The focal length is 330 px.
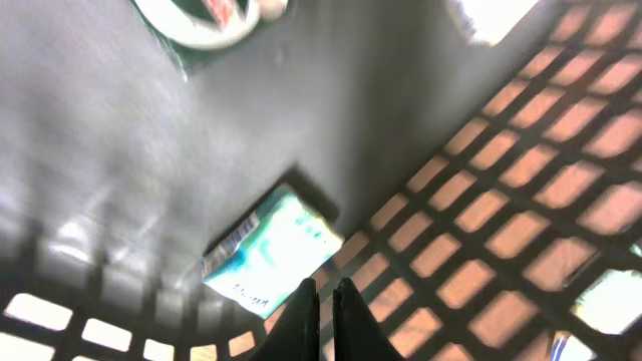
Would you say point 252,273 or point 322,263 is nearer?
point 252,273

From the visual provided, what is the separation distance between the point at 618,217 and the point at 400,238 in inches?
4.01

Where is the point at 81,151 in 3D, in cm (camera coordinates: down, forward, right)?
(-1.5, 16.0, -12.0)

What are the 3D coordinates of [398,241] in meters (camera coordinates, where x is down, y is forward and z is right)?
(0.036, 0.199, 0.046)

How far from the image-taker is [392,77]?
7.82 inches

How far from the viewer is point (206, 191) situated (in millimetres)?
190

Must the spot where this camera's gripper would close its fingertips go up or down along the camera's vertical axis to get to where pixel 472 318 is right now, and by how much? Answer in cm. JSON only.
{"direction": "down", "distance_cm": 3.1}

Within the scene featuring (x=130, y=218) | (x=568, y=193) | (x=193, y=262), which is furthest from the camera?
(x=193, y=262)

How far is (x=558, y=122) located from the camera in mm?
179

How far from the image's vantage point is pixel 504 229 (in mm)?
165

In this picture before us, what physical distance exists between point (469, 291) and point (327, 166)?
0.349 ft

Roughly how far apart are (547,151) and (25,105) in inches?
10.09

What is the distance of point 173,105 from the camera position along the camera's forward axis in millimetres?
165

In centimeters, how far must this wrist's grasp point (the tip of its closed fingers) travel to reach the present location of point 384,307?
10.0

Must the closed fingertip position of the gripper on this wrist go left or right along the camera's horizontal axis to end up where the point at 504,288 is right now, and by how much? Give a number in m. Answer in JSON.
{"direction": "right", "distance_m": 0.085}

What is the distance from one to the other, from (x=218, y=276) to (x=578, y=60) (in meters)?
0.247

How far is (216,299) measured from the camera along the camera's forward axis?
224 mm

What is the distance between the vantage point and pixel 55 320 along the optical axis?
0.534 feet

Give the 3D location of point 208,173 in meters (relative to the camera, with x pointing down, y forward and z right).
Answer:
(-0.004, 0.186, -0.066)

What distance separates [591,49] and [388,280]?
18.0 cm

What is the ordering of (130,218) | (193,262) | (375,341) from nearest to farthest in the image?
1. (375,341)
2. (130,218)
3. (193,262)

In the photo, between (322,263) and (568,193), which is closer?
(568,193)

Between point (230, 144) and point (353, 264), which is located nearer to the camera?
point (230, 144)

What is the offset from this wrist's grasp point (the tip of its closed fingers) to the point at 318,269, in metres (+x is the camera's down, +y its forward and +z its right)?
(0.027, 0.129, -0.002)

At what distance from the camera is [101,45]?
145 millimetres

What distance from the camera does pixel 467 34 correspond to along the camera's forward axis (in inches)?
7.98

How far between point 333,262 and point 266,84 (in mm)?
122
